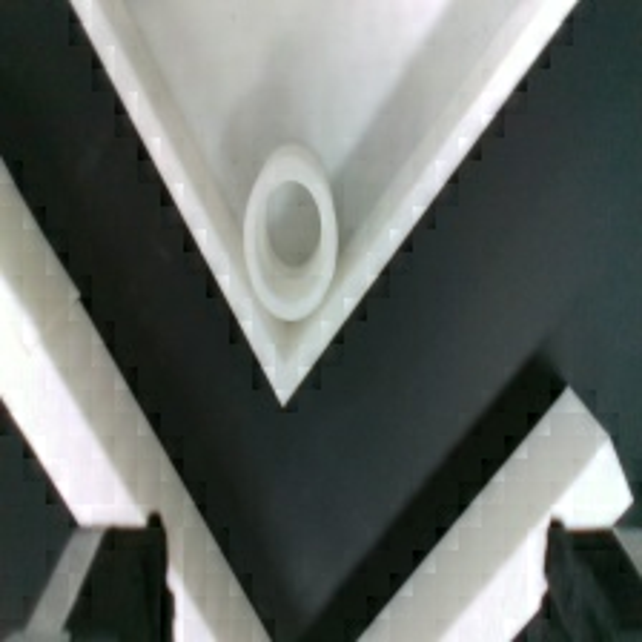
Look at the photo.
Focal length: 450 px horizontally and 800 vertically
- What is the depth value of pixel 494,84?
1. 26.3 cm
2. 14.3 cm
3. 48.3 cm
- 2
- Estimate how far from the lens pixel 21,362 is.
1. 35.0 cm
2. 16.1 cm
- 2
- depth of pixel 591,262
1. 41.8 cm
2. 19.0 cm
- 2
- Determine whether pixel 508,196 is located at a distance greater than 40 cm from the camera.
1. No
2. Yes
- 1
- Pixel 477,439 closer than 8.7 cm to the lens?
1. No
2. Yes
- 1
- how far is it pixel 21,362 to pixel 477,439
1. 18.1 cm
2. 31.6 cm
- 1
